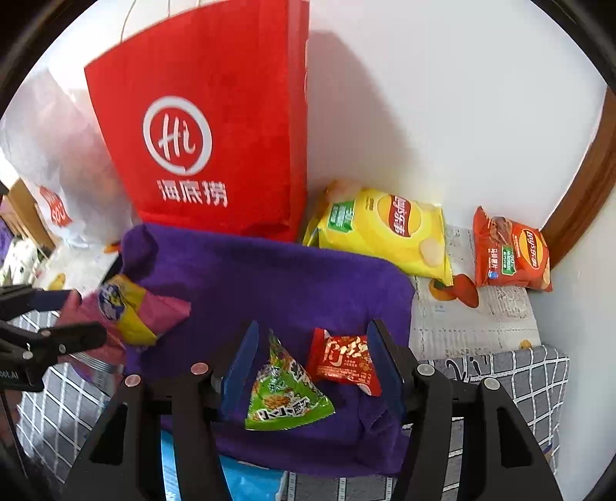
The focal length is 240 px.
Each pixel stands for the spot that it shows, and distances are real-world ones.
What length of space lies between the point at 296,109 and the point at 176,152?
0.119 m

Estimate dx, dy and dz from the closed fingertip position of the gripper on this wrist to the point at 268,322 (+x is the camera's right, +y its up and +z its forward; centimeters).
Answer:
(-4.5, -2.3, 9.8)

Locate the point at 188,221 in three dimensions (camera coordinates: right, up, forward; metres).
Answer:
(-0.150, 0.049, 0.255)

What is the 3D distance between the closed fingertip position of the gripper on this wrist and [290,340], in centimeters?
9.7

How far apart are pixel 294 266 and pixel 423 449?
0.225 m

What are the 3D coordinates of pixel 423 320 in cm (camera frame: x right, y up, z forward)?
(12.3, -6.4, 23.8)

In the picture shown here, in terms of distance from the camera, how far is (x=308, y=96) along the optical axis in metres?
0.226

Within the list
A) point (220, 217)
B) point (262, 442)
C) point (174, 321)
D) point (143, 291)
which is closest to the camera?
point (262, 442)

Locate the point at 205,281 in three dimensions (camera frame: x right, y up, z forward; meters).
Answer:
(-0.122, -0.022, 0.250)

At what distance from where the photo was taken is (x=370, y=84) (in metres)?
0.204

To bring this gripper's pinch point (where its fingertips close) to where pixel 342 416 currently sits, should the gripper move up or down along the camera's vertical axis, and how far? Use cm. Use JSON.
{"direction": "down", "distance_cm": 9.2}

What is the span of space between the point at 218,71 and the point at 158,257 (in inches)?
9.44

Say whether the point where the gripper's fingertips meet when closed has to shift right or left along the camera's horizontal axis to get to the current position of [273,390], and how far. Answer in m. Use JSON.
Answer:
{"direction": "left", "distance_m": 0.028}

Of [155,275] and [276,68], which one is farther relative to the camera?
[155,275]

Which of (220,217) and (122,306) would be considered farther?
(220,217)

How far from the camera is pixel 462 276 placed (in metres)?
0.283

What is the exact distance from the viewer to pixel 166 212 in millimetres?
252

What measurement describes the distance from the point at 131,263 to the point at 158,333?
0.365 ft

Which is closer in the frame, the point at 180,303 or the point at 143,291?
the point at 143,291

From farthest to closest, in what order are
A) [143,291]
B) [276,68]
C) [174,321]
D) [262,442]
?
[174,321]
[143,291]
[262,442]
[276,68]

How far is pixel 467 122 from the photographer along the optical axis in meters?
0.210

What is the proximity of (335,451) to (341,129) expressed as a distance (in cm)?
33.1

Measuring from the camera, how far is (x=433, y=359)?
0.206 metres

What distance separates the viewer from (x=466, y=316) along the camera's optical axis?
0.244m

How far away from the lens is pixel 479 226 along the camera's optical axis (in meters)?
0.293

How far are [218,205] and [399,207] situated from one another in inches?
8.42

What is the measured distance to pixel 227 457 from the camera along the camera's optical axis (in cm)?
11.9
